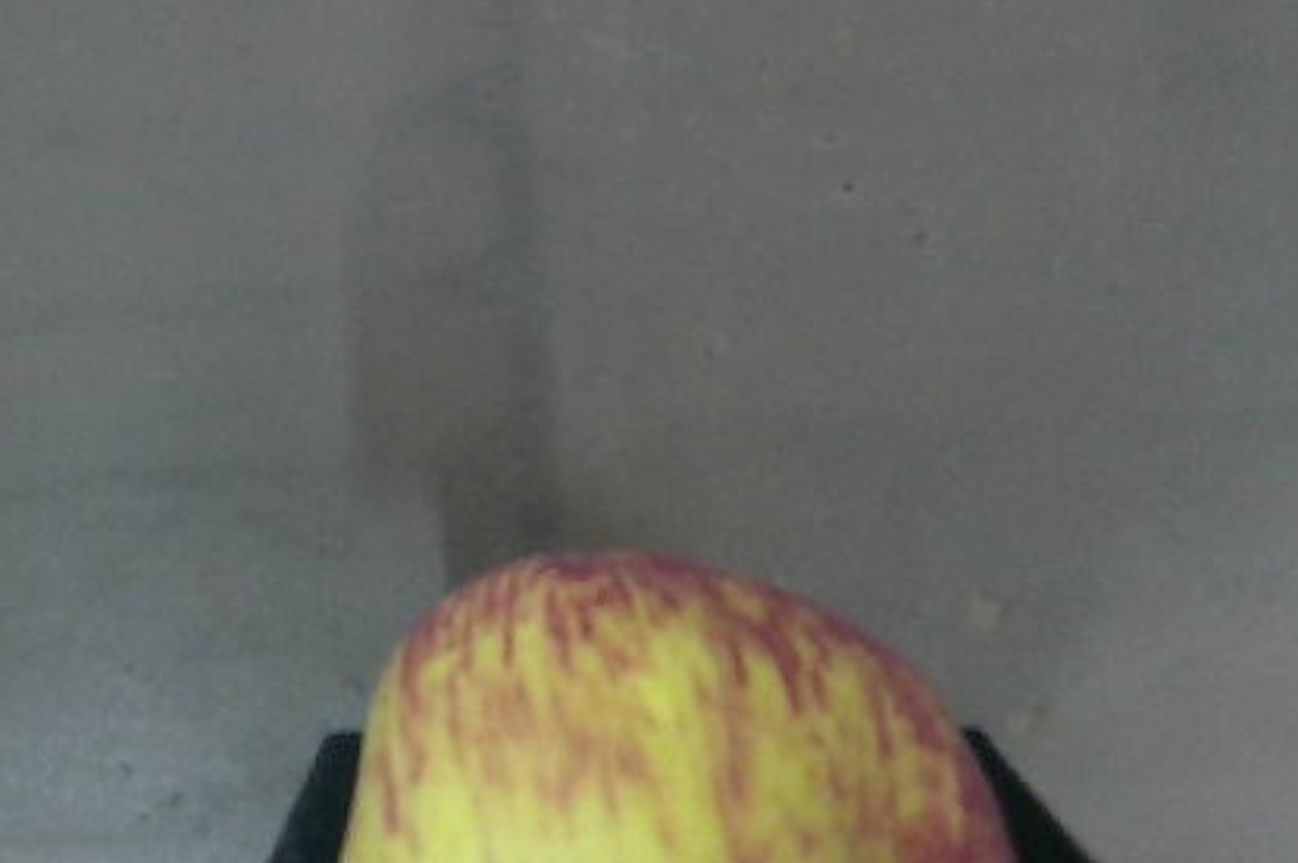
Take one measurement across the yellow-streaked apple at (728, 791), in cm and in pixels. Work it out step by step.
Physical size ≈ 5.1 cm
Edges: (358, 791), (986, 791)
Apparent size = 986 - 358 = 628 px
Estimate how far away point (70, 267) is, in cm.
15.8
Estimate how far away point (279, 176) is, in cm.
15.6
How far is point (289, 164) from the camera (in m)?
0.16
